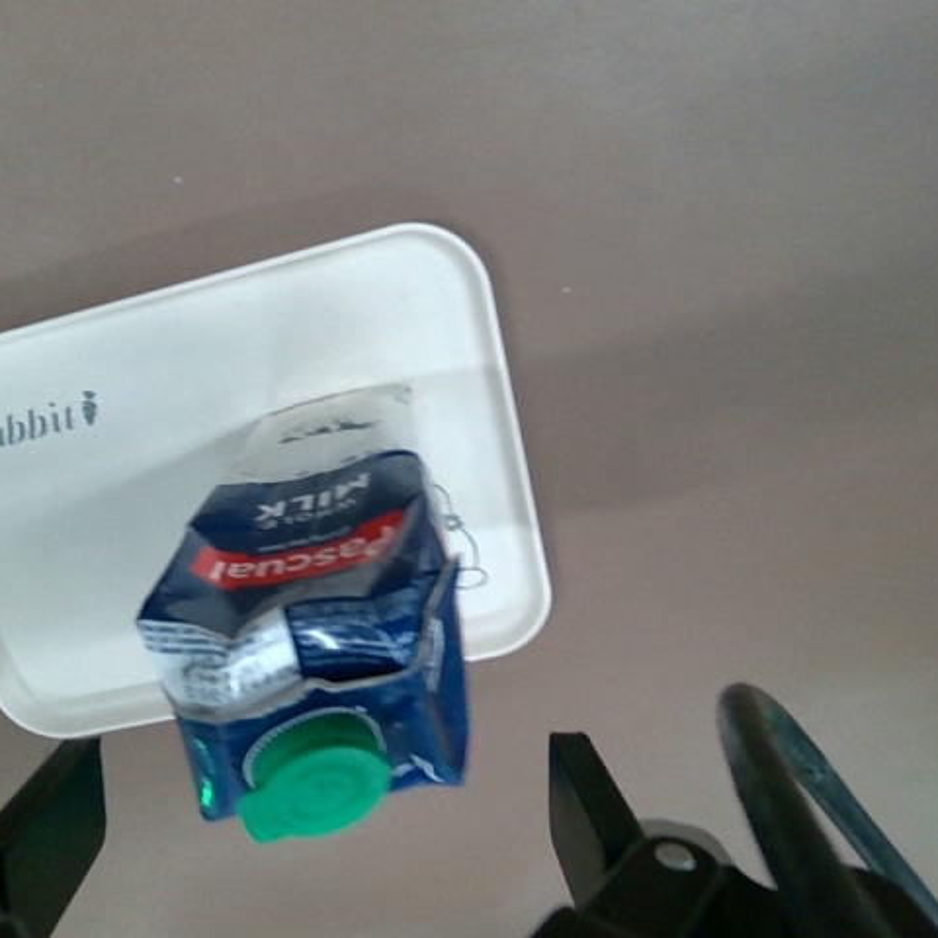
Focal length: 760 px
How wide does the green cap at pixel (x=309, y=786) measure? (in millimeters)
The green cap at pixel (x=309, y=786) has a width of 35 mm.
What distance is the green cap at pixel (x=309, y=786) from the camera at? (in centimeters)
Seen from the camera, the green cap at pixel (x=309, y=786) lies at a depth of 16.3 cm.
